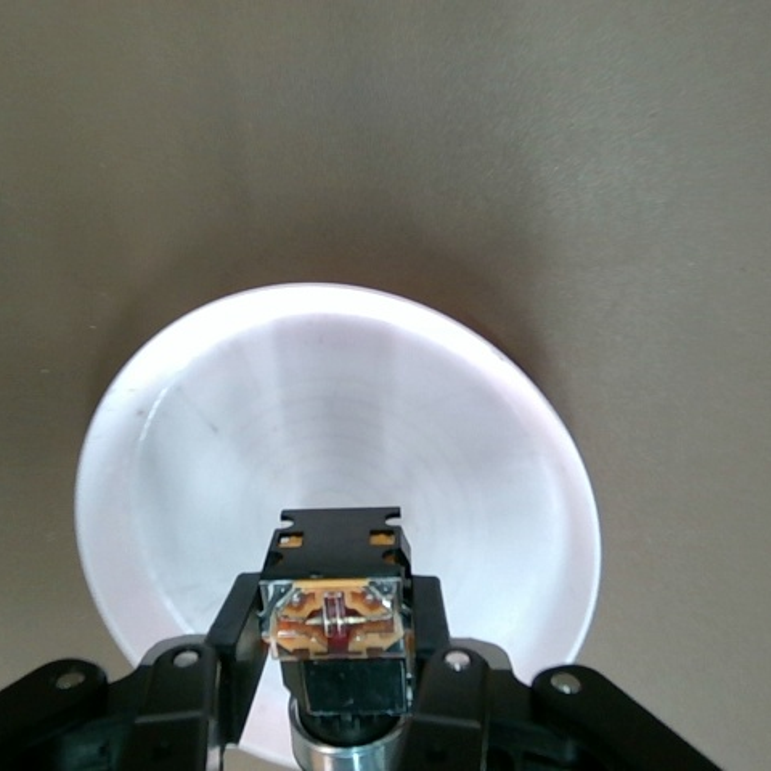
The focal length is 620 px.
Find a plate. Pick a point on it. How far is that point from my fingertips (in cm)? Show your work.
Where the fingertips would meet: at (342, 614), depth: about 16.4 cm
Plate: at (291, 394), depth: about 21.1 cm
Forward = object depth - fingertip depth = 21.1 - 16.4 = 4.7 cm
Right of the fingertips: about -2.0 cm
Down from the fingertips: about -5.8 cm
Total distance = sqrt(forward^2 + right^2 + down^2) = sqrt(4.7^2 + (-2.0)^2 + (-5.8)^2) = 7.7 cm
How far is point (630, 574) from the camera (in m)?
0.217
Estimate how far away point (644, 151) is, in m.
0.184
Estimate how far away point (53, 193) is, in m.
0.212
